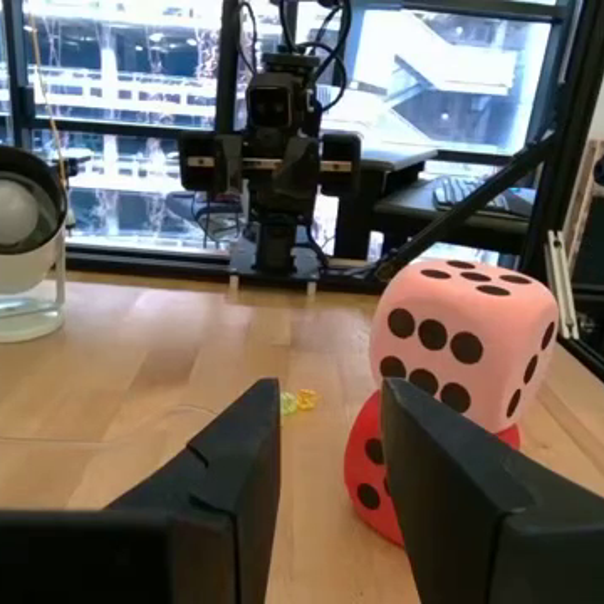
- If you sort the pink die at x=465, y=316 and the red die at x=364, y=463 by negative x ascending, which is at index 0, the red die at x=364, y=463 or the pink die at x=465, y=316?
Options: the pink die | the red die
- the pink die
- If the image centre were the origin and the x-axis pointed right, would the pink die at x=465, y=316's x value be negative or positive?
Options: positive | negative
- positive
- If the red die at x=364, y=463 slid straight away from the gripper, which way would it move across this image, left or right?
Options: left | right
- right
